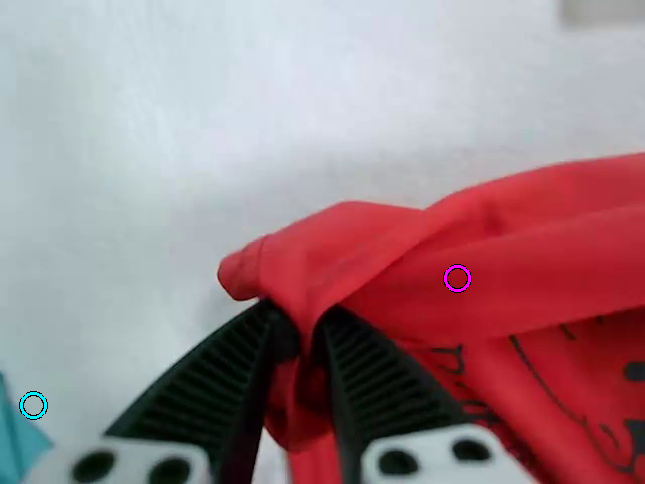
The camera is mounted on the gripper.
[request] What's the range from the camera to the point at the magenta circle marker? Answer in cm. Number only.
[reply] 14.6
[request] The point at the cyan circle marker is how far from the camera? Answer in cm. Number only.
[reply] 21.9
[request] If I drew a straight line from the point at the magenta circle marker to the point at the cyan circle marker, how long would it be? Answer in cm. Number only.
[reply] 20.7
